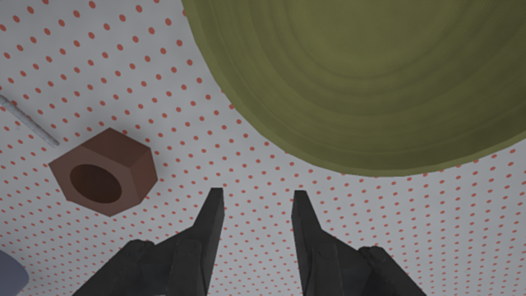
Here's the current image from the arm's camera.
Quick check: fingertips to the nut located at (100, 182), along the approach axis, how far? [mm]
24 mm
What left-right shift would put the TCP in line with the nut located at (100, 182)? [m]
0.089 m to the left
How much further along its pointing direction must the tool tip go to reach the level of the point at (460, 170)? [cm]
2.8 cm
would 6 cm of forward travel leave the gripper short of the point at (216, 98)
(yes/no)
no
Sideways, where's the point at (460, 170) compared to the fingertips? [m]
0.111 m to the right
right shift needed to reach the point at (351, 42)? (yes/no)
yes
